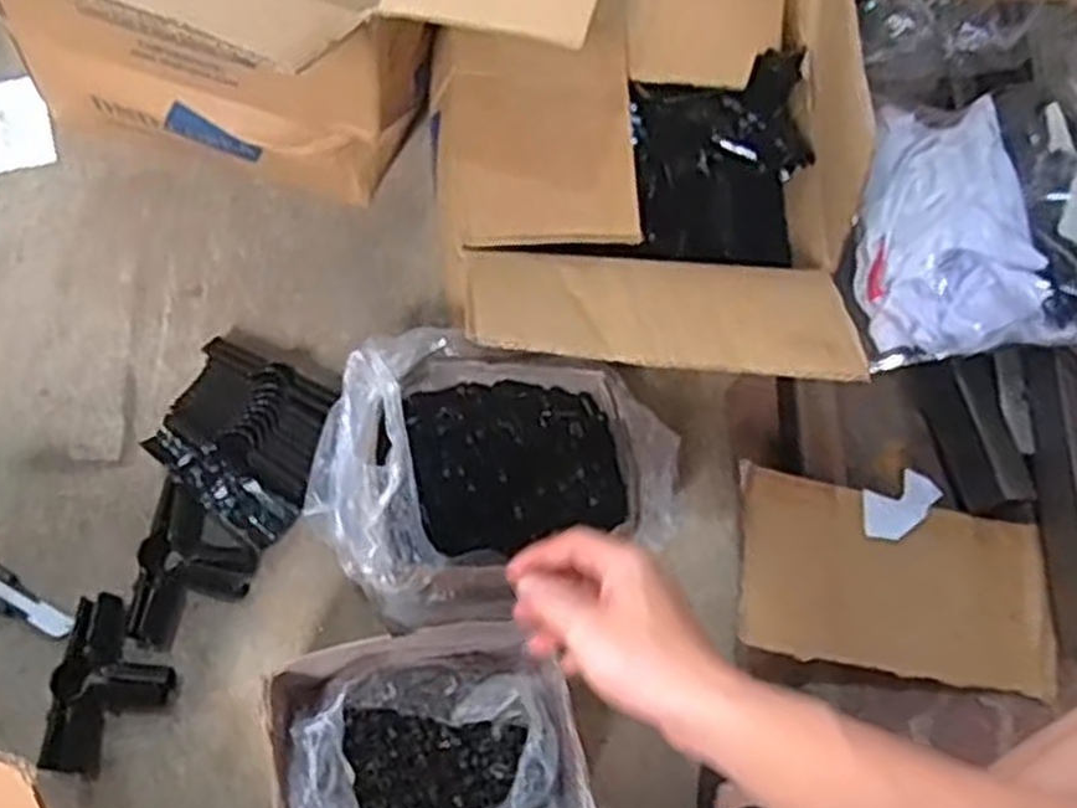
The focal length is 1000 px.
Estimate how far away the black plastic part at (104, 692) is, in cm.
75.2
